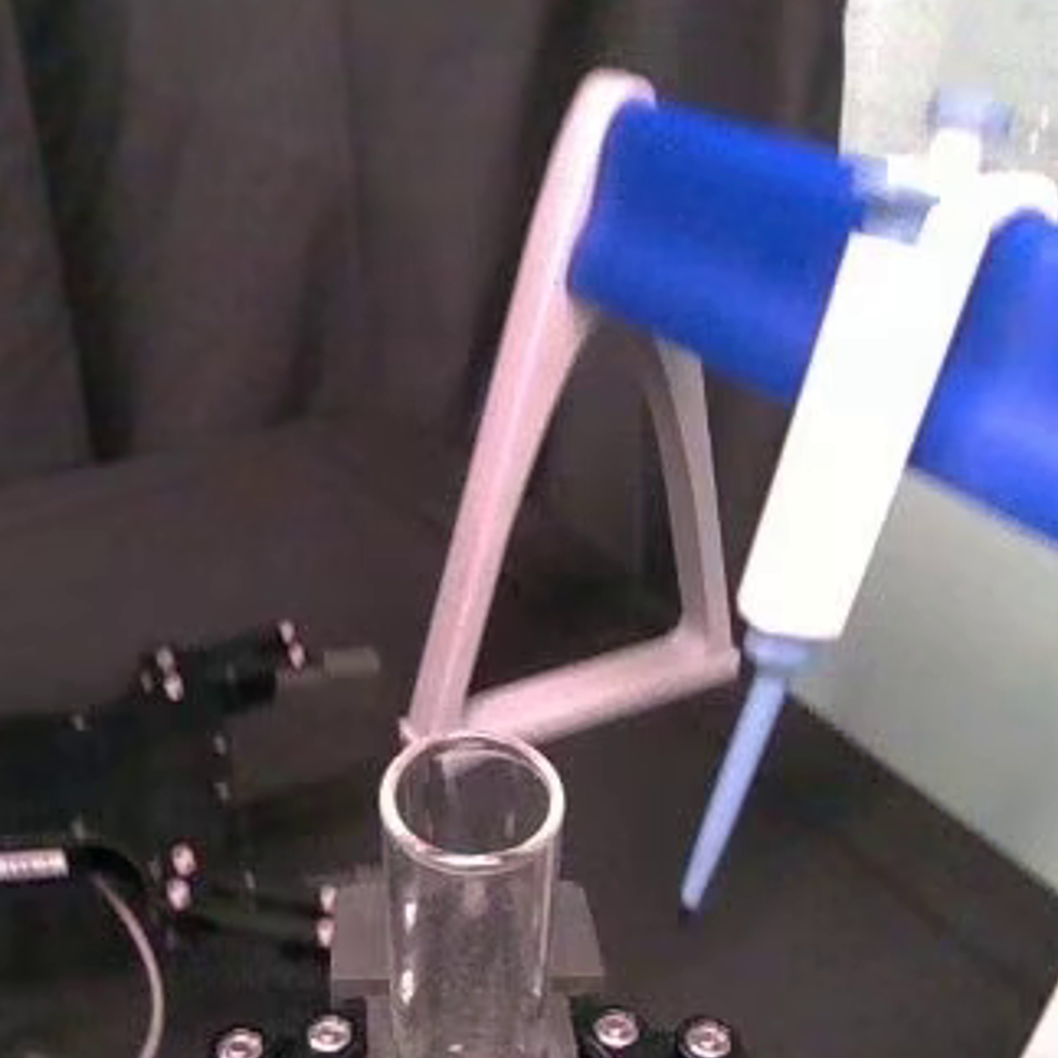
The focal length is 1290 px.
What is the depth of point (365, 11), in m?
0.734
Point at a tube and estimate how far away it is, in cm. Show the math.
Position in the image: (470, 800)
Opposite edges: (394, 959), (545, 959)
Apparent size = 545 - 394 = 151 px
Actual size ~ 1.6 cm
Distance from the camera = focal length * actual size / apparent size = 1290 * 1.6 / 151 = 13.7 cm
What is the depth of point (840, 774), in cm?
53.8
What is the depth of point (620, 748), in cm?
55.9
